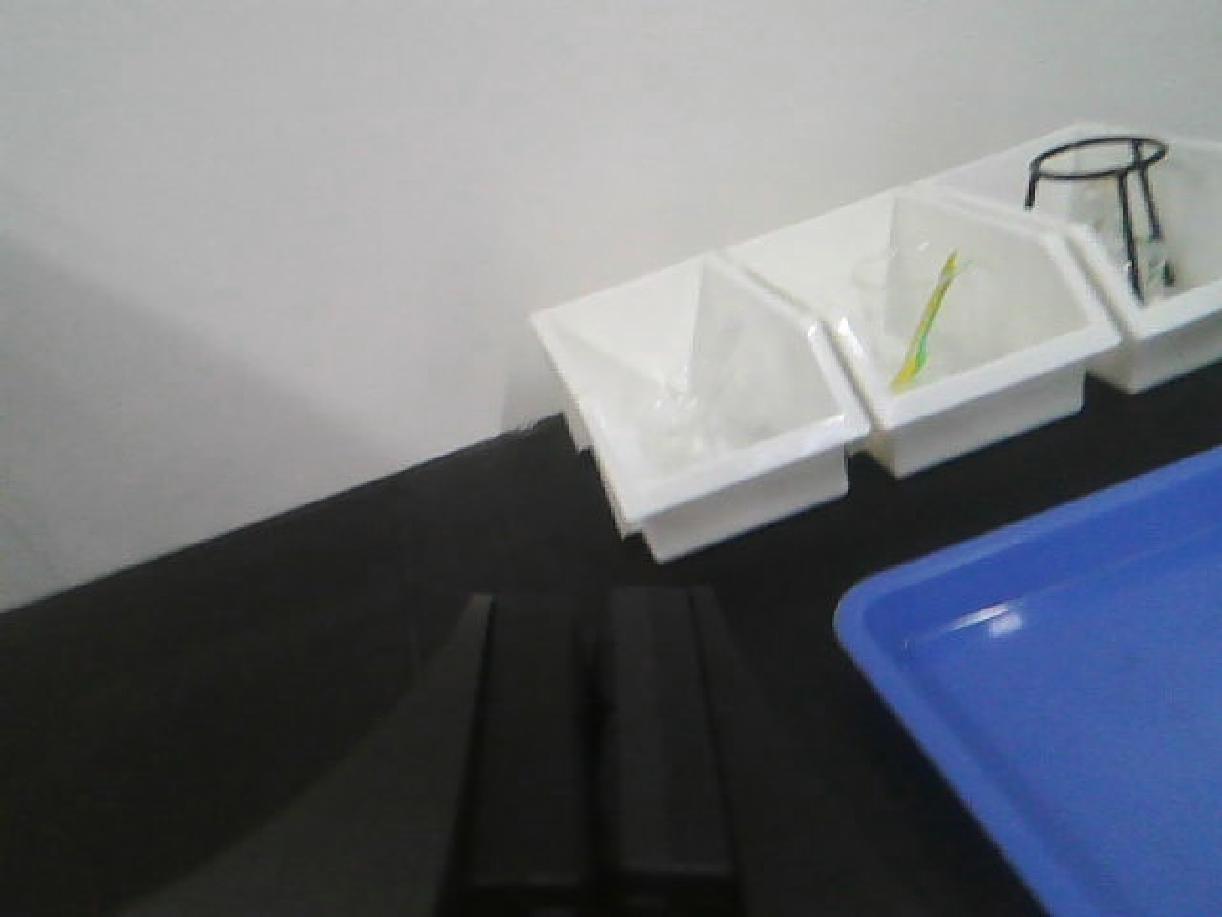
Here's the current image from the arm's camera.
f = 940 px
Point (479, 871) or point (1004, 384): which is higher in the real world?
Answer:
point (479, 871)
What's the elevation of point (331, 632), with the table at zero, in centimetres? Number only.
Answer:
0.0
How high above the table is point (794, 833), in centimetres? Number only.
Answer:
28.7
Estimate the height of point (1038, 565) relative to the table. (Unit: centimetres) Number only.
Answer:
1.7
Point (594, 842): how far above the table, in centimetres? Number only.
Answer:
29.1
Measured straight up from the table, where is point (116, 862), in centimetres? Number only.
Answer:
0.0
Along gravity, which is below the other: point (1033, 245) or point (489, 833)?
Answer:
point (1033, 245)
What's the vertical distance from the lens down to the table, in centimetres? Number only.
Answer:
35.6
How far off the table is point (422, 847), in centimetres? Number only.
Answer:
30.1
